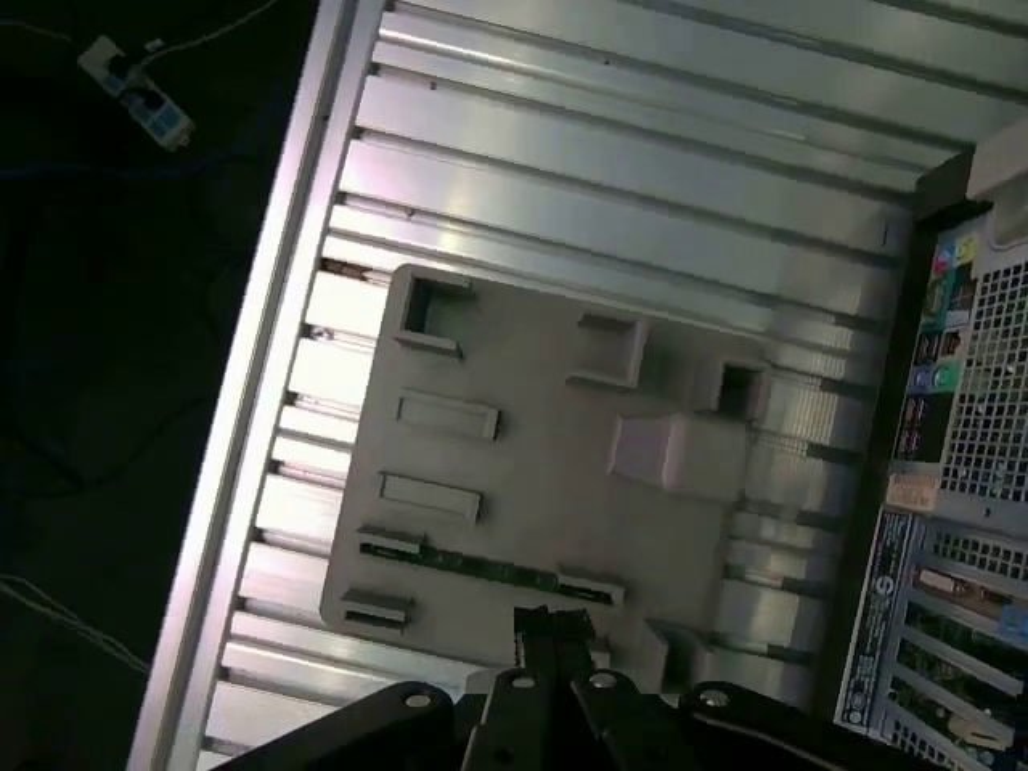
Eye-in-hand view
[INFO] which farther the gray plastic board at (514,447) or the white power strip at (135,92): The white power strip.
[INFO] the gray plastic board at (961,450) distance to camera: 31 centimetres.
